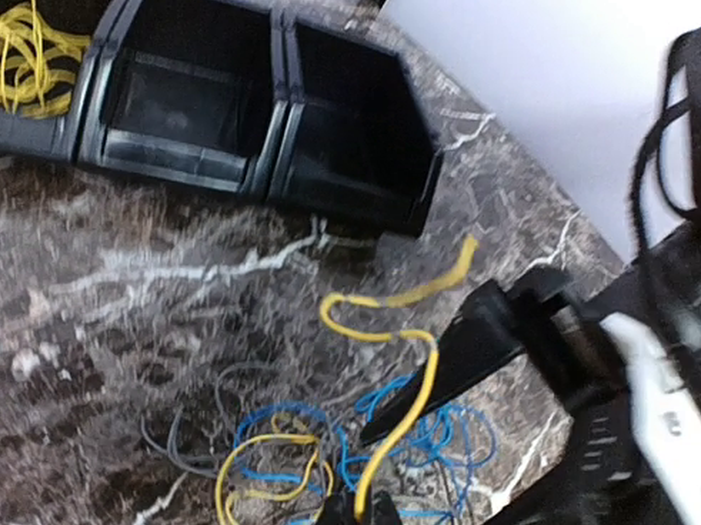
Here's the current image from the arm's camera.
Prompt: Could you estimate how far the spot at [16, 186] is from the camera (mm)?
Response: 256

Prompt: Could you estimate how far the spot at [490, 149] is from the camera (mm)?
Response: 565

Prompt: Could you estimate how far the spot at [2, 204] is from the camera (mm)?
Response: 245

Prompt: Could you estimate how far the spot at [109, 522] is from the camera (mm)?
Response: 184

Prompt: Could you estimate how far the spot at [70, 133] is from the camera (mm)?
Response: 245

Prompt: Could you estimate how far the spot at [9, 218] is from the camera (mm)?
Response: 242

